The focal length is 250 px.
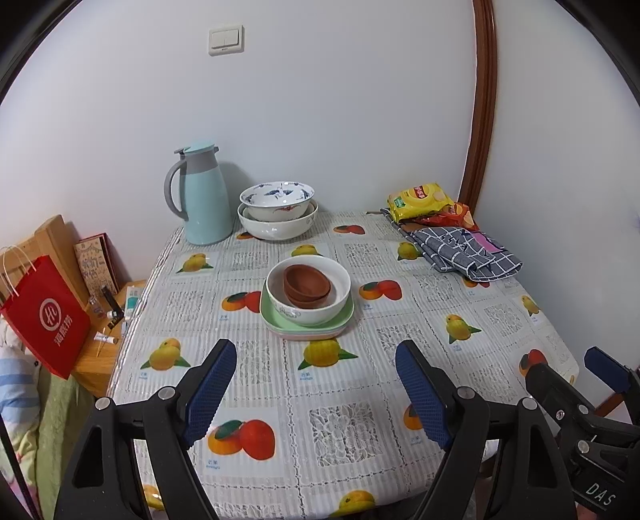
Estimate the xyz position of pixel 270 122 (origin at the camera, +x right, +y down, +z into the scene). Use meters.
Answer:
(-0.119, -0.408, 0.541)

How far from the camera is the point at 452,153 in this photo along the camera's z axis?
2.201 ft

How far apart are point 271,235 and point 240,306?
0.623 ft

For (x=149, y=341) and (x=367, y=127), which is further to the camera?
(x=367, y=127)

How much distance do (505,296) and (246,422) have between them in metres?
0.564

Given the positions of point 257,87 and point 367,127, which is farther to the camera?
point 367,127

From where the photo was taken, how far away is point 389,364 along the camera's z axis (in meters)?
0.330

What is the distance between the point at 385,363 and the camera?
33.2 cm

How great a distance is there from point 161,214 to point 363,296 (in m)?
0.622

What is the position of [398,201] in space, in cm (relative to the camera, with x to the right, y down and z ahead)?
(23.1, -21.7, 64.2)

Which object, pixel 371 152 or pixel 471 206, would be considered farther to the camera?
pixel 471 206

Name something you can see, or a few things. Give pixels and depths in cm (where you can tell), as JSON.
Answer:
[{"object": "thermos", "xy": [206, 196], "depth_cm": 49.7}, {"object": "patterned bowl", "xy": [276, 200]}, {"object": "larger white bowl", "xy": [276, 226], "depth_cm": 51.1}, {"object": "table", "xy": [400, 460], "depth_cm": 22.0}]

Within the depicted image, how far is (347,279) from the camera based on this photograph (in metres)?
0.368

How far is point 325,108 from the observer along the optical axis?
21.35 inches

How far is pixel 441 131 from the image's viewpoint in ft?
2.030

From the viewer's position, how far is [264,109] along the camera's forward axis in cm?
51.6

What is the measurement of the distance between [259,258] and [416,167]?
57.2cm

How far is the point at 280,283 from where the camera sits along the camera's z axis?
369mm
